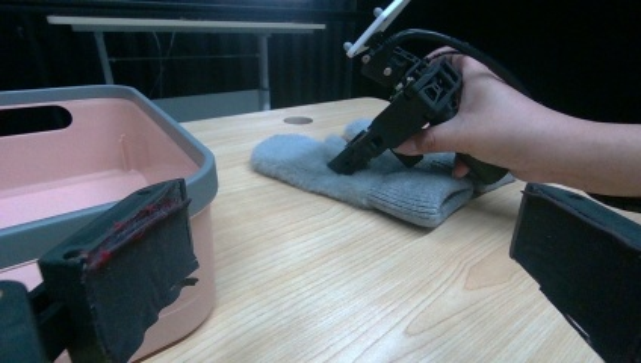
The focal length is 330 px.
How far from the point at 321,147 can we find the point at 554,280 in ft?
0.961

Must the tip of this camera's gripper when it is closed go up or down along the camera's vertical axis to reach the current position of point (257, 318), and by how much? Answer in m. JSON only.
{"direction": "down", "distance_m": 0.070}

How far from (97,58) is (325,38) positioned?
4.031 ft

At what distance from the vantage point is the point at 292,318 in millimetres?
183

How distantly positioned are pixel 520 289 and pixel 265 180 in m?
0.241

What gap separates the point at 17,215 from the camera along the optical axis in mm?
267

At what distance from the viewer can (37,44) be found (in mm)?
1114

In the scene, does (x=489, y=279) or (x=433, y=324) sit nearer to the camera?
(x=433, y=324)

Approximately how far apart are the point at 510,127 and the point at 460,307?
0.131 meters

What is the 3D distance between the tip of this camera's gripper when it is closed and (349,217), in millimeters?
172

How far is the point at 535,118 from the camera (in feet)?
0.756

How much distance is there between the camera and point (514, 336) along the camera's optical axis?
0.580 ft

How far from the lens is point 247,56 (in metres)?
1.729

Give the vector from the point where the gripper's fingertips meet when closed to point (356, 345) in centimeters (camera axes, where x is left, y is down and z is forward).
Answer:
(-0.8, 7.9, 5.6)

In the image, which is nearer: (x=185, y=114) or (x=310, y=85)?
(x=185, y=114)

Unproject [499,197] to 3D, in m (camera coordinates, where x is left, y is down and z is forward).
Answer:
(-0.180, 0.016, 0.324)

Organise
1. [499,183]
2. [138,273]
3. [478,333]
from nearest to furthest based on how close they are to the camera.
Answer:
[138,273]
[478,333]
[499,183]

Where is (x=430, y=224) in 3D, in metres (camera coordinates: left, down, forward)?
(-0.087, 0.034, 0.257)

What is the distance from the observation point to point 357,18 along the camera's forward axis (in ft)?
4.461

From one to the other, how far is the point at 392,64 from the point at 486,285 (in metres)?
0.170

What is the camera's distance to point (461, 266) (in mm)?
228

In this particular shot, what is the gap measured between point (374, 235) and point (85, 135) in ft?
0.959

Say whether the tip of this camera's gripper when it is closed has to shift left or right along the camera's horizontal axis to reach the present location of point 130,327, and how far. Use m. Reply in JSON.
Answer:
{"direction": "left", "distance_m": 0.047}

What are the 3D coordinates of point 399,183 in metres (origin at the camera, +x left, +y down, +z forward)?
(-0.069, 0.002, 0.278)

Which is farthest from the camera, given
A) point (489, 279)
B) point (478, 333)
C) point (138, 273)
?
point (489, 279)

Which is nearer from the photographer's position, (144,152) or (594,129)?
(594,129)

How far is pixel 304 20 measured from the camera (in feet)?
4.357
